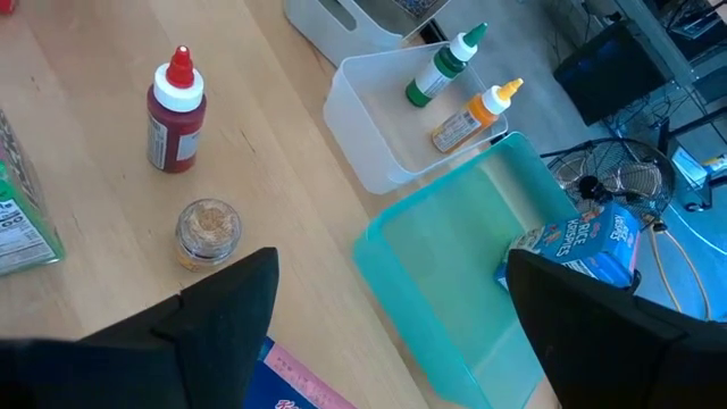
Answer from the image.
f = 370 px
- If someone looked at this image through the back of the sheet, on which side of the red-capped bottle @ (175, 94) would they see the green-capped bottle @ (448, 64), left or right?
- left
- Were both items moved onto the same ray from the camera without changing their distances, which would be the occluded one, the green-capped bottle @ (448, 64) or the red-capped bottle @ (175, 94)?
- the green-capped bottle
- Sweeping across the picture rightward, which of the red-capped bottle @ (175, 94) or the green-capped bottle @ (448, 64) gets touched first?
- the red-capped bottle
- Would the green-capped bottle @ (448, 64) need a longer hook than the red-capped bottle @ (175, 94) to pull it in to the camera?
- yes
